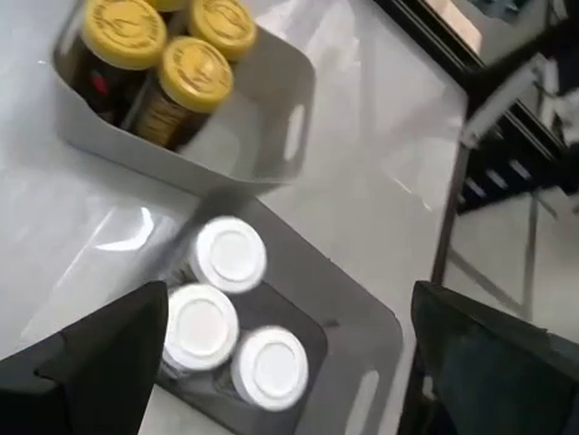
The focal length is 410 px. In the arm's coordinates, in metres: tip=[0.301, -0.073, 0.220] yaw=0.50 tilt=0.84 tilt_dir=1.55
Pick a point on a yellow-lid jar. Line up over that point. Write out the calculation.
Yellow-lid jar: at (222, 24)
Spot straight below the gripper: (122, 353)
Error right in the image ≈ 0.021 m
Error up in the image ≈ 0.213 m
Image right, in the arm's axes = (cos(yaw), sin(yaw)) = (cos(0.50), sin(0.50)) = (0.878, 0.479)
Image up, in the arm's axes = (-sin(yaw), cos(yaw)) = (-0.479, 0.878)
Move = error right × image right + error up × image up = 0.021 × (0.878, 0.479) + 0.213 × (-0.479, 0.878) = (-0.084, 0.197) m
Goal = tip + move = (0.301, -0.073) + (-0.084, 0.197) = (0.217, 0.124) m
Length of the move = √((-0.084)² + 0.197²) = 0.214 m
Lined up already (within 0.02 m)? 0.214 ≥ 0.02, so no
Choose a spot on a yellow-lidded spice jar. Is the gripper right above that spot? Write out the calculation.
Yellow-lidded spice jar: at (191, 88)
Spot straight below the gripper: (122, 353)
Error right in the image ≈ 0.003 m
Error up in the image ≈ 0.153 m
Image right, in the arm's axes = (cos(yaw), sin(yaw)) = (cos(0.50), sin(0.50)) = (0.878, 0.479)
Image up, in the arm's axes = (-sin(yaw), cos(yaw)) = (-0.479, 0.878)
Move = error right × image right + error up × image up = 0.003 × (0.878, 0.479) + 0.153 × (-0.479, 0.878) = (-0.071, 0.136) m
Goal = tip + move = (0.301, -0.073) + (-0.071, 0.136) = (0.230, 0.063) m
Length of the move = √((-0.071)² + 0.136²) = 0.153 m
Lined up (within 0.02 m)? 0.153 ≥ 0.02, so no
